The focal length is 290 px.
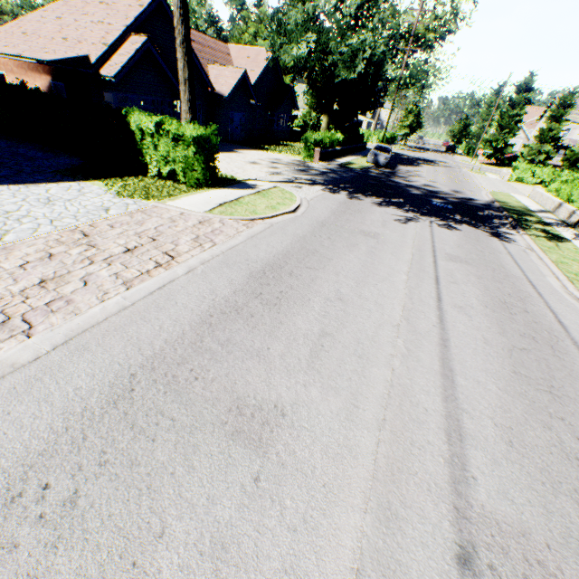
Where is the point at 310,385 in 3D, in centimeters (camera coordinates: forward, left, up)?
(409, -30, -136)

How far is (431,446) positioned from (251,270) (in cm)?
465

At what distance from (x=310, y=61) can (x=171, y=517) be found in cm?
3072

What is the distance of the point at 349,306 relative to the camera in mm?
5949

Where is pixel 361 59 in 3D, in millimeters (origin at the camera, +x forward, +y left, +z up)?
(22438, -5574, 17845)

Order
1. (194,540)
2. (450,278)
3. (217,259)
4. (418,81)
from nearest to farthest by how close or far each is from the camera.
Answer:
(194,540), (217,259), (450,278), (418,81)

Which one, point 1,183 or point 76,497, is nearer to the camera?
point 76,497

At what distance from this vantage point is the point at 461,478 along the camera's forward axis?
329 centimetres

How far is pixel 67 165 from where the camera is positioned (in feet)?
38.4

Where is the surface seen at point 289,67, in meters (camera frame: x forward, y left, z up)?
(35.34, 0.06, 27.12)

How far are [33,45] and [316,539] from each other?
84.2ft

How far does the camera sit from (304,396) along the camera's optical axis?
392cm

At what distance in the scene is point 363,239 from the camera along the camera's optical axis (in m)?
9.45

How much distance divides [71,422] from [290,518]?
8.36 ft

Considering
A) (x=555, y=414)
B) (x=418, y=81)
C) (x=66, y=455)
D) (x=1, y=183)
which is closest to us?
(x=66, y=455)

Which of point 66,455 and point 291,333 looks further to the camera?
point 291,333

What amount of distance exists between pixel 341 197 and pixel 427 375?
10.9 m

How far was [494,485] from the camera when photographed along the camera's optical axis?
10.8 ft

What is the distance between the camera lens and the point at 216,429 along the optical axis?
335 centimetres

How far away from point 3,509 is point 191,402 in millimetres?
1732

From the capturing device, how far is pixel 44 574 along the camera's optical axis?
220cm

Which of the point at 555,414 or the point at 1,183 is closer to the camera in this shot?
the point at 555,414

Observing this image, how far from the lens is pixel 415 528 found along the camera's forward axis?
2.81 metres
